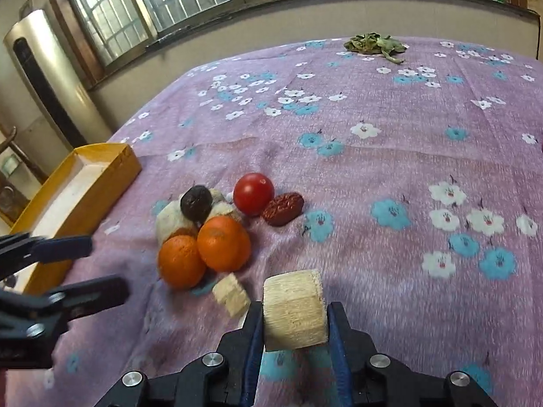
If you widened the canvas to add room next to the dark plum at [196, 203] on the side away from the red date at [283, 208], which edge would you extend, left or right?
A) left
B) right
A

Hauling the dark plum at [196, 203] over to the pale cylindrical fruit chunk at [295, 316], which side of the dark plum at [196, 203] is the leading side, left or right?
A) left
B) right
B

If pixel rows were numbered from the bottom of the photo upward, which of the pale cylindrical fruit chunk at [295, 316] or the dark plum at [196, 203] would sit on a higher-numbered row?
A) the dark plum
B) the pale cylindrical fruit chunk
A

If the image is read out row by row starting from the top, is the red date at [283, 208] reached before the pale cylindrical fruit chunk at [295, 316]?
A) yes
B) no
A

